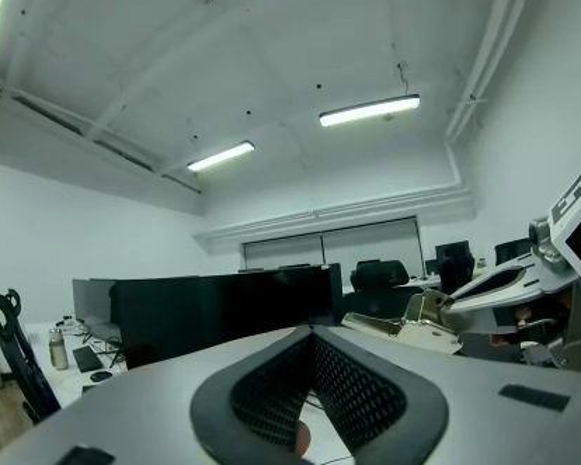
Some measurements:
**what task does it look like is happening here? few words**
Unclear, maybe tabletop robot manipulation

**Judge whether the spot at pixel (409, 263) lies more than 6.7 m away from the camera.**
nope

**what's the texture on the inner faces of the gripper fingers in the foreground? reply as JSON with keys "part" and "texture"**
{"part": "inner faces of gripper fingers", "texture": "mesh-like grid"}

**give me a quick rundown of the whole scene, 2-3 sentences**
An office or lab with white walls, a white ceiling and two lit strip lights. There are desks with dark monitors, a black office chair further back, and a bottle among the items on the desk at left. A dark gripper is in the foreground over a pale surface, with pale metallic hardware on the right.

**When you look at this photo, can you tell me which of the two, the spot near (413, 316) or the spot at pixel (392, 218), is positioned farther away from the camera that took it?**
the spot at pixel (392, 218)

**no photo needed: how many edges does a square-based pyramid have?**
A square-based pyramid has eight edges.

